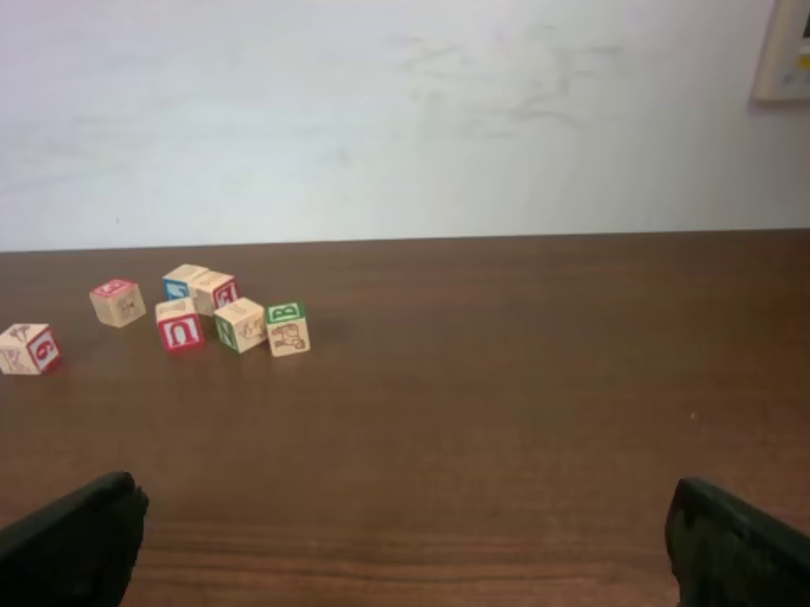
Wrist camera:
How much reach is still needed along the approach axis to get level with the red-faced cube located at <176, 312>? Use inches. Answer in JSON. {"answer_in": 12.8}
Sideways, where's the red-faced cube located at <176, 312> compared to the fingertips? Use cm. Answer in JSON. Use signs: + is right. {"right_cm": -18.4}
